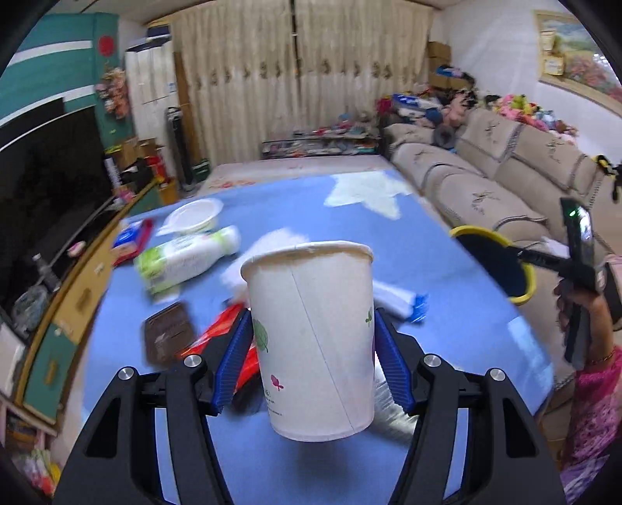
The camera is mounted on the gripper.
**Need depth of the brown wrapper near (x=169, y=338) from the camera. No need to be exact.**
Approximately 220 mm.

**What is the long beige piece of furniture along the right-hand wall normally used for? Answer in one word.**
sitting

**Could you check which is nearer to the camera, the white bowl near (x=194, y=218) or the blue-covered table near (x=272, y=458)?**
Should be the blue-covered table.

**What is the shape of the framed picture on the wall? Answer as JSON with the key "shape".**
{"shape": "rectangular"}

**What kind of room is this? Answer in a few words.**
a living room

